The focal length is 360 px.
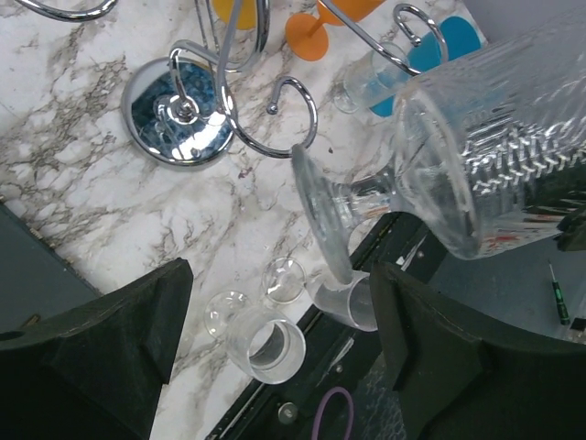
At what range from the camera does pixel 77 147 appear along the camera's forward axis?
42.5 cm

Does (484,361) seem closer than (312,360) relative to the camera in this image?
Yes

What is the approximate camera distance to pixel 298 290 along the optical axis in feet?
1.751

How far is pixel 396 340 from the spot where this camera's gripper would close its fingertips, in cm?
5.4

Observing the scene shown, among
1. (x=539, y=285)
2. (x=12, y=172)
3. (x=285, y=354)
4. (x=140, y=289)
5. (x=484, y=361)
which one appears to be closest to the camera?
(x=484, y=361)

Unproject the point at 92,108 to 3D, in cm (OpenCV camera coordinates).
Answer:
(-24.8, -14.1, 43.3)

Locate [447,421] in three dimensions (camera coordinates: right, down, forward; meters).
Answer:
(0.033, 0.043, 0.078)

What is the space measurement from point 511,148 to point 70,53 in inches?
19.73

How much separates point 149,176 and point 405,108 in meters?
0.408

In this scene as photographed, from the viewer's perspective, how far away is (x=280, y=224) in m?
0.527

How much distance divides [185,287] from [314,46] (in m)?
0.521

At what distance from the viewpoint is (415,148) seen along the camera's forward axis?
114 mm

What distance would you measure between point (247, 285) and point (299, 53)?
0.359 meters

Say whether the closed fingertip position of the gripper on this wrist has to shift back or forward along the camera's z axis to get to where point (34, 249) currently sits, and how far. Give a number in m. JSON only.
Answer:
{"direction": "forward", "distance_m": 0.218}

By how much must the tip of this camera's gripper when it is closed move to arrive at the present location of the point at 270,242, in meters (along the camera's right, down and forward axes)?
(-0.030, 0.007, 0.371)

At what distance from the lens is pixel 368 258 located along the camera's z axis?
589mm

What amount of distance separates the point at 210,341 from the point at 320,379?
18.1 cm

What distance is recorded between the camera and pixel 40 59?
1.356 feet

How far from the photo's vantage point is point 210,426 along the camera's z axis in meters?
0.474

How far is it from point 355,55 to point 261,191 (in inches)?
11.38

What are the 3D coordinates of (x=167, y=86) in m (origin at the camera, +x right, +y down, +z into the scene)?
(-0.163, -0.174, 0.451)

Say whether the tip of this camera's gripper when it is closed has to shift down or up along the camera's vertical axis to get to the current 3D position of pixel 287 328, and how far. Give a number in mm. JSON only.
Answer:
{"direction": "down", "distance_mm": 83}

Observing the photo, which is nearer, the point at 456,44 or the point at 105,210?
the point at 105,210

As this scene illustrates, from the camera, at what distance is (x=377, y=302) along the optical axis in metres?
0.143

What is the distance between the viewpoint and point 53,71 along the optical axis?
418 millimetres

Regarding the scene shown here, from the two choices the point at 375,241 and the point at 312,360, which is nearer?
the point at 312,360

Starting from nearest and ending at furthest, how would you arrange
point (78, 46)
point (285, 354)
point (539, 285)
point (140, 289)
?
point (140, 289) → point (285, 354) → point (78, 46) → point (539, 285)
